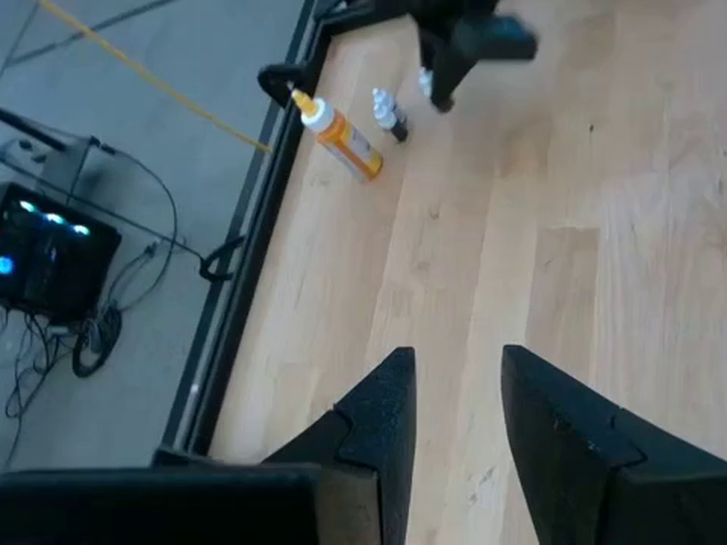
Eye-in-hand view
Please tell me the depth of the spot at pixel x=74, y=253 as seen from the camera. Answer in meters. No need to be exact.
2.28 meters
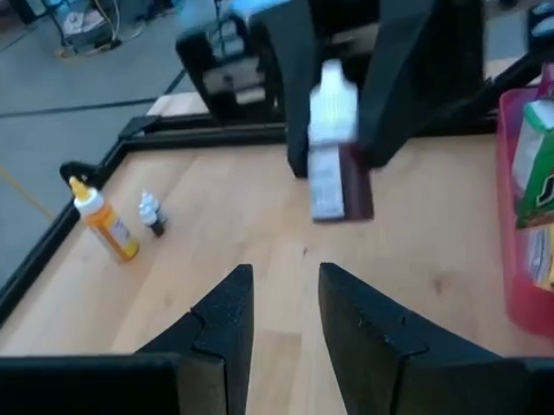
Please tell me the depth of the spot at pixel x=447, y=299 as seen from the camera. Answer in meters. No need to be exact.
0.33 meters
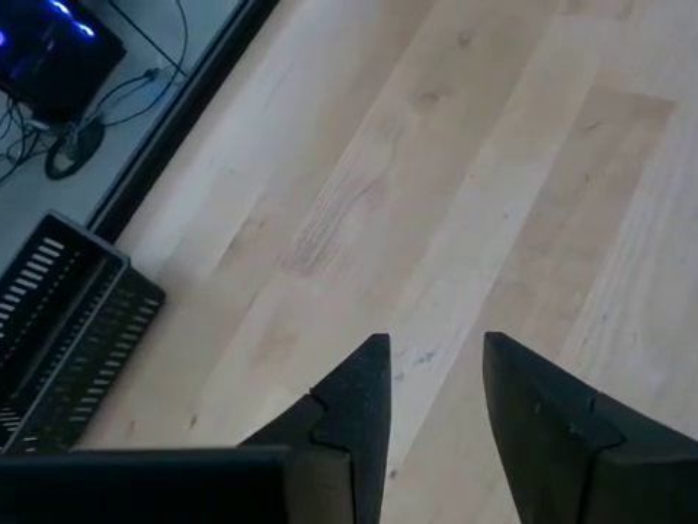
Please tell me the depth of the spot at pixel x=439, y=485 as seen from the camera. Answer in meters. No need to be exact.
0.23 meters
